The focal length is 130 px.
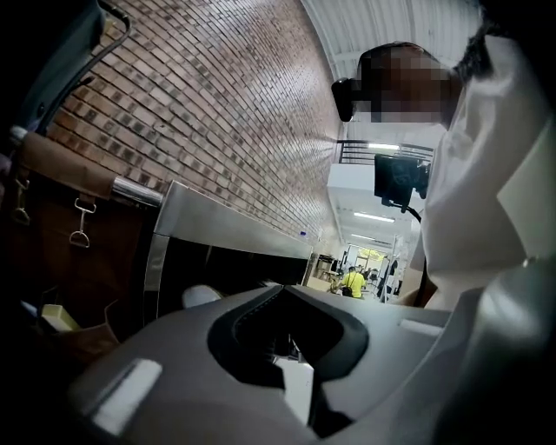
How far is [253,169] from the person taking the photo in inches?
36.48

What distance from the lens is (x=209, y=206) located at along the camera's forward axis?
206 millimetres

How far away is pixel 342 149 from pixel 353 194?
1.303 meters

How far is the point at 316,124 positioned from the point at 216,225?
2263 mm

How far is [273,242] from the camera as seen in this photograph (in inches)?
15.55

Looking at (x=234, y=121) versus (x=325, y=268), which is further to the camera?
(x=325, y=268)

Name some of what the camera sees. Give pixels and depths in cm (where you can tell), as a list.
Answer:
- brick wall [227, 104]: 61.2 cm
- brown bag [75, 235]

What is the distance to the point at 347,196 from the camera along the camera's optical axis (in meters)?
2.907

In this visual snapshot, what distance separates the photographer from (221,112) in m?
0.606

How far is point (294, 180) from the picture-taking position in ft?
4.862

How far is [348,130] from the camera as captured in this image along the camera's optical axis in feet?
12.418

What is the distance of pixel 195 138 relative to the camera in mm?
537

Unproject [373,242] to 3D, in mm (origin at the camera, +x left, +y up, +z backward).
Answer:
(-4037, -885, -4856)

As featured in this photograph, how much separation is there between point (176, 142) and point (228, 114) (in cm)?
38.0

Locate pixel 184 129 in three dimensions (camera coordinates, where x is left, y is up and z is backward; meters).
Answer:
(0.463, 0.457, -0.477)

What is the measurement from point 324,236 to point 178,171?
359.6cm

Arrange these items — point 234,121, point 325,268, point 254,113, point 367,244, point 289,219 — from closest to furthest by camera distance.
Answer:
point 234,121
point 254,113
point 289,219
point 325,268
point 367,244

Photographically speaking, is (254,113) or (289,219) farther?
(289,219)
